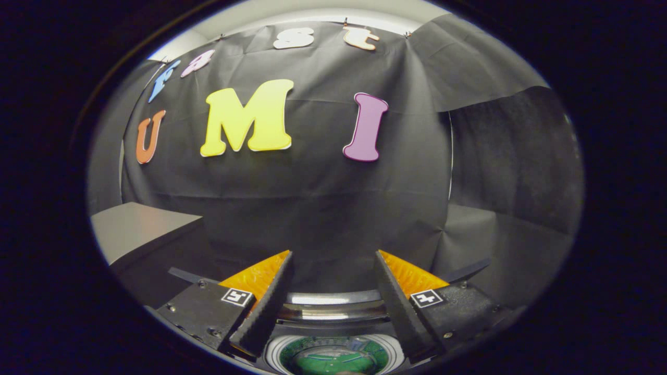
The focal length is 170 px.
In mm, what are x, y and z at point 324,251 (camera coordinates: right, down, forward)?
(-57, 294, 650)

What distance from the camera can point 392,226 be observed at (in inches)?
25.21

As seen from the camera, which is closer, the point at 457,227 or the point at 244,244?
the point at 457,227

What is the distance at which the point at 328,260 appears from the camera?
0.660 metres

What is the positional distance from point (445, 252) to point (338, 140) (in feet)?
2.135

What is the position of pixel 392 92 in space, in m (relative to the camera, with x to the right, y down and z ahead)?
(0.223, -0.455, 0.549)

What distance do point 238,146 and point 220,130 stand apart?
11.6 cm

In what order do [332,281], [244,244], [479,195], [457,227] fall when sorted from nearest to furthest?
[479,195]
[457,227]
[244,244]
[332,281]

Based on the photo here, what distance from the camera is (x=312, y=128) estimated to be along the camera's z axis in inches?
20.92

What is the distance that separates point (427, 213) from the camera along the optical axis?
0.579 metres

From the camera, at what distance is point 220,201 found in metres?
0.521

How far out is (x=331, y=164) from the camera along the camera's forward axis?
0.580 meters

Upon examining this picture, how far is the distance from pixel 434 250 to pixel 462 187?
31.3cm

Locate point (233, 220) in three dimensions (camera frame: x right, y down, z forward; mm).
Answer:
(-405, 136, 547)

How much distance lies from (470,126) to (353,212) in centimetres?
60.6

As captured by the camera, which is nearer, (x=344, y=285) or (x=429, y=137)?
(x=429, y=137)

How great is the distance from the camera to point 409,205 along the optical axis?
60.6cm

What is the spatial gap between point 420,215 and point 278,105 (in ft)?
2.288

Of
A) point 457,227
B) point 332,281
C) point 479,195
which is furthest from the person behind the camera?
point 332,281

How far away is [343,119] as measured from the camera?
0.544m

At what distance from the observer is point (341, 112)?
0.535 meters

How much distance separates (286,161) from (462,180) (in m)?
0.646

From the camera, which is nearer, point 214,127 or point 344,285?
point 214,127
